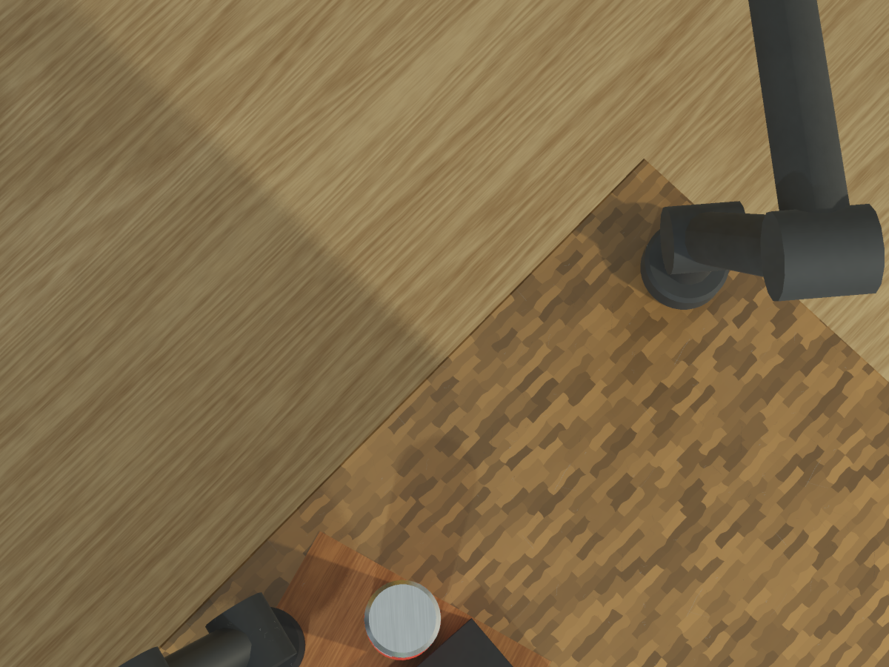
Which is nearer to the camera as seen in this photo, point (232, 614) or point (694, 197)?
point (232, 614)

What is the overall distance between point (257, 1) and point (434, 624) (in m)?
1.388

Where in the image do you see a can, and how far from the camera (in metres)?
(402, 619), 1.394 metres

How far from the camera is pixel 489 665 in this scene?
1478 millimetres

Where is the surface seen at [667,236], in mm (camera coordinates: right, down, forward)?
(203, -88, 1478)

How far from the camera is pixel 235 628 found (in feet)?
4.234

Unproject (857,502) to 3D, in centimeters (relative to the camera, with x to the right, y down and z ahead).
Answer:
(39.5, 16.1, 155.4)

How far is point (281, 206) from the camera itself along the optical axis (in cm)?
244.9

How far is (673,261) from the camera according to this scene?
4.789 feet

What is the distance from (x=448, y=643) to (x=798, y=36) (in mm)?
645

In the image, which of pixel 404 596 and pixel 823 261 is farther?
pixel 404 596

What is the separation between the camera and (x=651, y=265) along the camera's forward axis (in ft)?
5.121

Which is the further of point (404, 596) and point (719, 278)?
point (719, 278)

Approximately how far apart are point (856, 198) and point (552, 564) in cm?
116.9

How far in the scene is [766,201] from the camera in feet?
8.126

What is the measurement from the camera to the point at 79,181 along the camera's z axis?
2.446 metres

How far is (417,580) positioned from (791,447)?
382 millimetres

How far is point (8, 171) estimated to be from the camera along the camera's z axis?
8.023 ft
